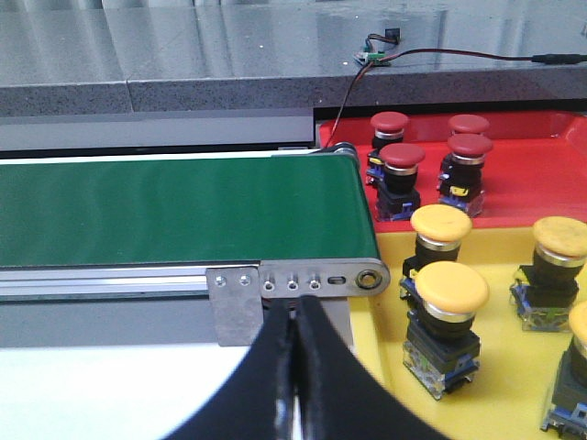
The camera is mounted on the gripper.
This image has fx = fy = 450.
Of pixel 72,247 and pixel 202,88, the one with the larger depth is pixel 202,88.
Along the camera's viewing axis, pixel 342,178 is 0.374 m out.
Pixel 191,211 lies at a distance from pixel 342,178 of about 0.126 m.
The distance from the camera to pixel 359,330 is 0.289 m.
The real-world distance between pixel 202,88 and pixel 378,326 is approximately 0.357 m.
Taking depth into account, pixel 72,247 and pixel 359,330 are 0.198 m apart.
